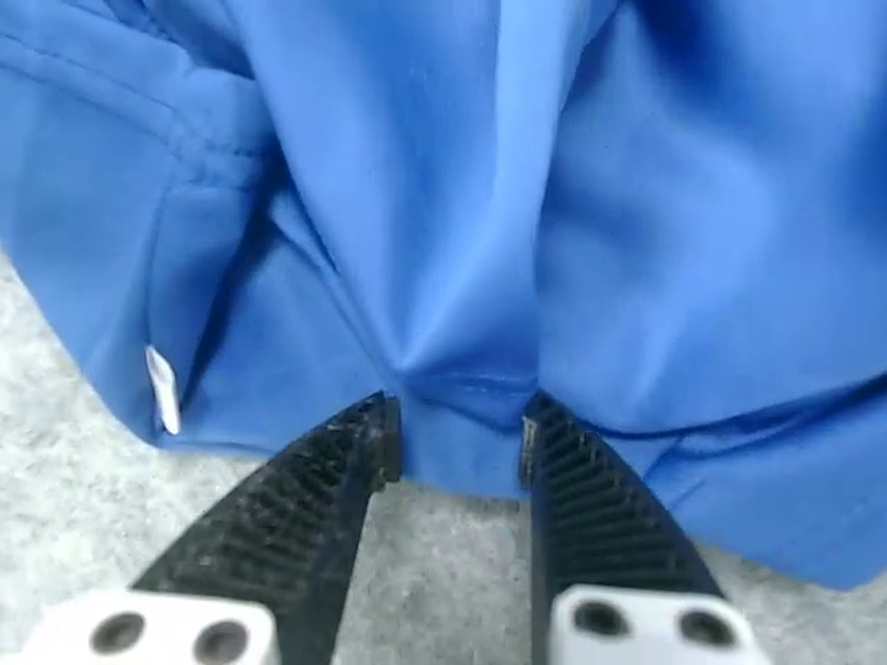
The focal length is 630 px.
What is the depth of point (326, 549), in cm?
9.2
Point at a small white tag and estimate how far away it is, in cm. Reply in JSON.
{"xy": [161, 389], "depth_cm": 14.0}
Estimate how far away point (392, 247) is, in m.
0.12
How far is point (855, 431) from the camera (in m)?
0.12
